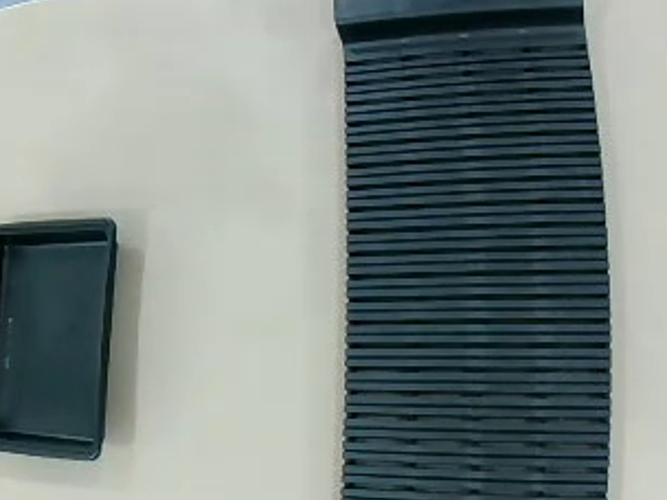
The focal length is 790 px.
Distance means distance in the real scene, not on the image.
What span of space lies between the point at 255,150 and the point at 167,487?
0.269 m

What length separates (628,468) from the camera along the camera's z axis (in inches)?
19.35

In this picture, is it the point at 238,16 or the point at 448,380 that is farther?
the point at 238,16

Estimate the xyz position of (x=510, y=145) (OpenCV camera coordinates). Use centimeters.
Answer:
(12.3, -7.3, 53.3)

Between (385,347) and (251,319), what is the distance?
10.9cm

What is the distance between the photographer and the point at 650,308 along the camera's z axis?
509 millimetres

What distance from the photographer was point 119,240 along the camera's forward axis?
0.619 m

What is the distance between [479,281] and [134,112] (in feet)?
1.042

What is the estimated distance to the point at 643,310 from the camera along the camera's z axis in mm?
510

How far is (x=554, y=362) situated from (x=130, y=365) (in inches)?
12.58

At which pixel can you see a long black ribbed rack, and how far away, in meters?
(475, 303), 0.519 meters

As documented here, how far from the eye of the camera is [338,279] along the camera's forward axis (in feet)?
1.862

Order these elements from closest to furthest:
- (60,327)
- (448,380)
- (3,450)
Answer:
(448,380), (3,450), (60,327)

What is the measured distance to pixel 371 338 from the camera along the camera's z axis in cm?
53.1

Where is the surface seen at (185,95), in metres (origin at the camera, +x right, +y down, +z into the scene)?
(-0.118, -0.128, 0.628)

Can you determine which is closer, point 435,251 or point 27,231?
point 435,251

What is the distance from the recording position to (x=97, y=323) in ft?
1.993

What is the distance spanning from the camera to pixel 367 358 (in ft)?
1.739
